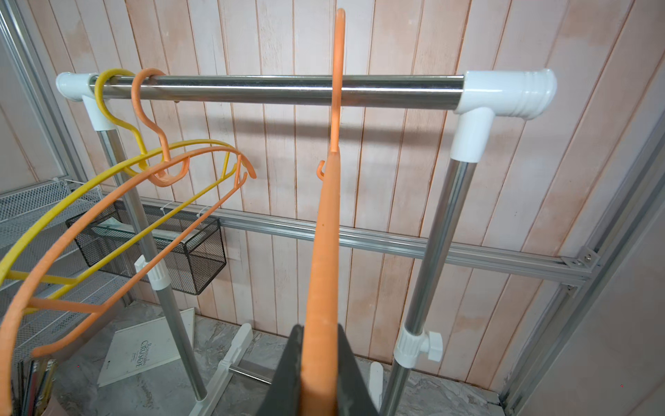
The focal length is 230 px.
Prompt: Does the camera see the point at 88,138 from a shorter distance than the point at 492,79? (yes/no)
Response: no

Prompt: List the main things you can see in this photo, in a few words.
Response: Hangers, clothes rack, basket, shelf, gripper, planked wall

Prompt: Tell me the distance from the viewpoint to the point at 573,248.
Response: 0.408 m.

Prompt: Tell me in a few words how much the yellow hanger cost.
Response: Can't tell from the photo

Prompt: So how far away from us is the polished steel rail located at 251,86 in this picture?
Response: Roughly 0.217 m.

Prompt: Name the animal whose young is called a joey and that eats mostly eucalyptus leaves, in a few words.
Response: The koala

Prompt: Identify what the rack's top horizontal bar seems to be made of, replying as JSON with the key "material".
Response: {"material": "metal"}

Prompt: Compare the depth of the point at 387,253 and the point at 551,151; which is closer to the camera?
Response: The point at 551,151, I think.

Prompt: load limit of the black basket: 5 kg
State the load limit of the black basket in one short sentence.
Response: The black basket's load limit is 5 kg.

